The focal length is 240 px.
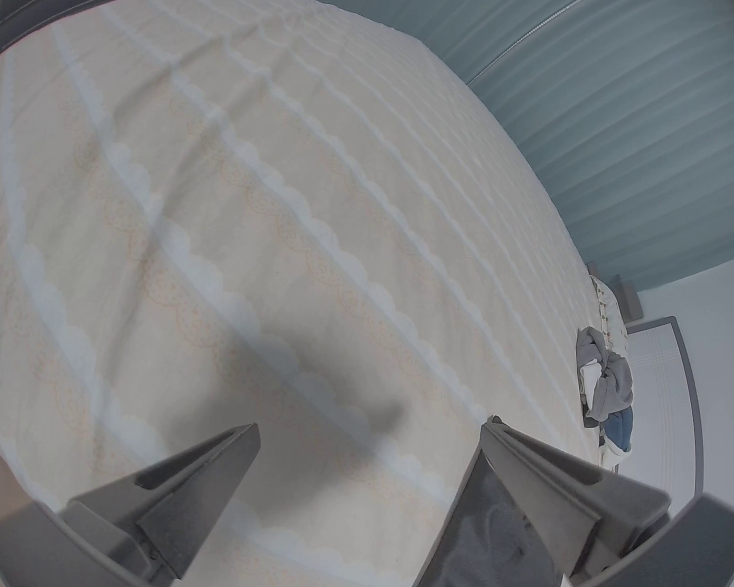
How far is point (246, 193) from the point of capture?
0.451 feet

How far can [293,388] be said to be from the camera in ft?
0.382

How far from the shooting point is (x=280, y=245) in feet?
0.457

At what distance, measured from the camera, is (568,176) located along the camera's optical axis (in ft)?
3.277

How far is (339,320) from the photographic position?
0.476ft

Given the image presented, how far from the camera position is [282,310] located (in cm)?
12.8

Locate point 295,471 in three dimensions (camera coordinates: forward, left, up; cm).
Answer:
(10.0, 3.6, -8.9)

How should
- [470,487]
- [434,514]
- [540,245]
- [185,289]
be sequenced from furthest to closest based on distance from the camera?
[540,245] → [470,487] → [434,514] → [185,289]

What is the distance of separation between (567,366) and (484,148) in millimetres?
506

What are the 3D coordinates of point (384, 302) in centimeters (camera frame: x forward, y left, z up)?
(17.0, -1.3, -0.7)

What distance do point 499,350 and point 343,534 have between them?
0.737ft

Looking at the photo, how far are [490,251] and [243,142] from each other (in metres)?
0.294

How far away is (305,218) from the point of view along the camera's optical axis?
15.6 cm

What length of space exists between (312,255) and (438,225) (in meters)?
0.149

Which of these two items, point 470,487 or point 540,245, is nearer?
point 470,487

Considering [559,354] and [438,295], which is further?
[559,354]

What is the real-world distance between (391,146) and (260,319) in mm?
232

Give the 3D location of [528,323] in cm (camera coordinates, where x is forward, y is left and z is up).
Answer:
(30.2, -23.1, -3.9)

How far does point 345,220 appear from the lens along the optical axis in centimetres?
17.4

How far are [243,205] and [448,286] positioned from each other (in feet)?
0.587

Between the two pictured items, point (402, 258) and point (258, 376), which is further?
point (402, 258)

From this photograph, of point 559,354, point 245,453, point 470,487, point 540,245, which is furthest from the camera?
point 540,245

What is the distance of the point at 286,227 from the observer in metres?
0.145
